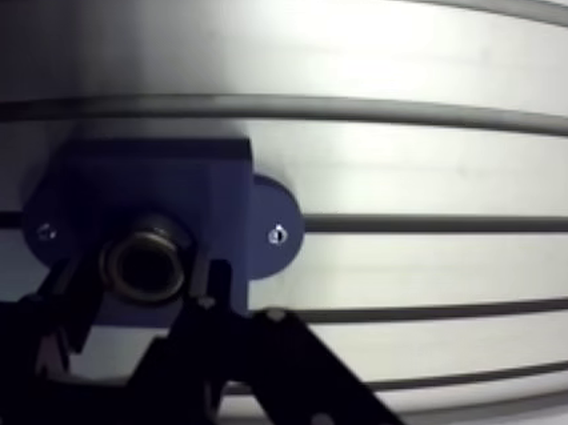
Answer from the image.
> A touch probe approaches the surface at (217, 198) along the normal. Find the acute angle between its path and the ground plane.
Approx. 90 deg.
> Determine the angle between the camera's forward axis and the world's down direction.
Approx. 27 deg.
